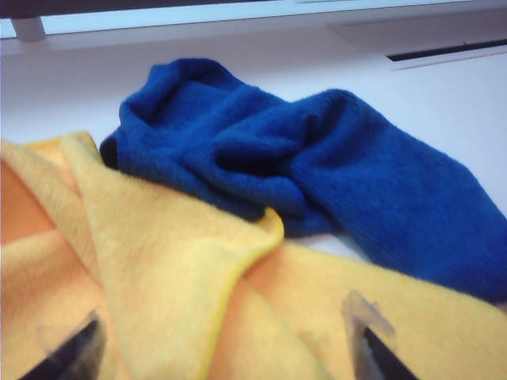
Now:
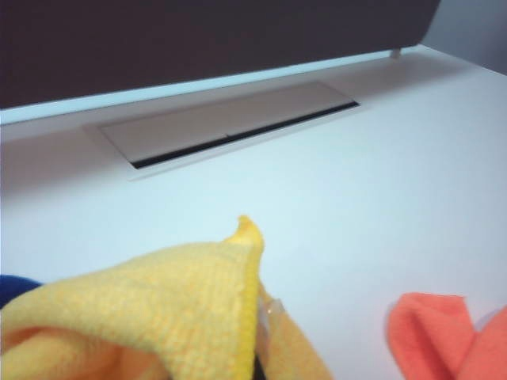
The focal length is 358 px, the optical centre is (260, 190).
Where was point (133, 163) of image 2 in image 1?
[388, 57]
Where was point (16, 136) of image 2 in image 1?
[277, 27]
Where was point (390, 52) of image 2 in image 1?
out of view
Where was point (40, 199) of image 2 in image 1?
[322, 74]
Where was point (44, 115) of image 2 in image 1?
[290, 14]
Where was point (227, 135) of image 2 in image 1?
[465, 44]
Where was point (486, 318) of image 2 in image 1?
out of view
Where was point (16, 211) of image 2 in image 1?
[308, 81]
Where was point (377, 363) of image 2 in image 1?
out of view
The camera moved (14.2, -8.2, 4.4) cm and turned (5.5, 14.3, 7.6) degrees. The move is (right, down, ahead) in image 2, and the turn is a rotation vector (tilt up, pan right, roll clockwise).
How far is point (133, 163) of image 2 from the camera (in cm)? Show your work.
Match in image 1: (388, 57)
Lens distortion: small
Without the rotation = (388, 57) rotated by (-5.5, -14.3, -7.6) degrees = (277, 92)
Parallax in x = 277 − 133 = 144 px
Pixels from centre = 277 − 260 = 17 px
Depth = (focal length × move right − pixels from centre × move ahead) / parallax = (358 × 14.2 − 17 × 4.4) / 144 = (5083.6 − 74.8) / 144 = 5008.8 / 144 = 34.8 cm
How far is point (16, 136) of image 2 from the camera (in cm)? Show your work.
Match in image 1: (277, 27)
Lens distortion: small
Without the rotation = (277, 27) rotated by (-5.5, -14.3, -7.6) degrees = (168, 68)
Parallax in x = 168 − 16 = 152 px
Pixels from centre = 168 − 260 = -92 px
Depth = (focal length × move right − pixels from centre × move ahead) / parallax = (358 × 14.2 − (-92) × 4.4) / 152 = (5083.6 − (-404.8)) / 152 = 5488.4 / 152 = 36.1 cm
